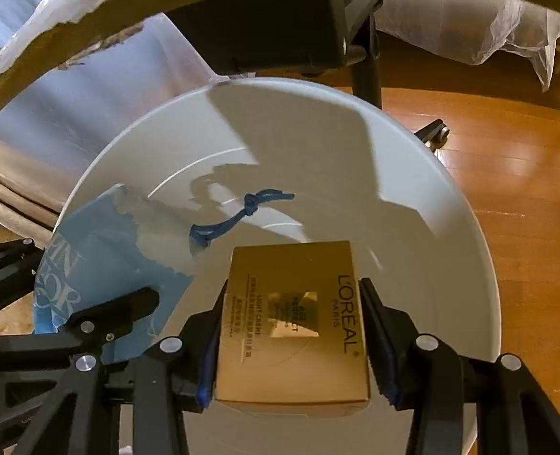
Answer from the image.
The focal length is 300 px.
[INFO] depth gap the surface at <505, 178> vs the surface at <332, 338>: 0.669 m
[INFO] estimated depth of the surface at <131, 330>: 0.126 m
[INFO] true distance the surface at <551, 237> to the surface at <192, 130>: 1.024 m
[INFO] estimated 3D distance, the surface at <262, 295> to the surface at <505, 178>: 1.001 m
[INFO] the surface at <262, 295> distance from viewpoint: 0.094 m
[INFO] the surface at <192, 130> depth estimate: 0.194 m
[INFO] viewer distance to the surface at <551, 237>: 0.642 m
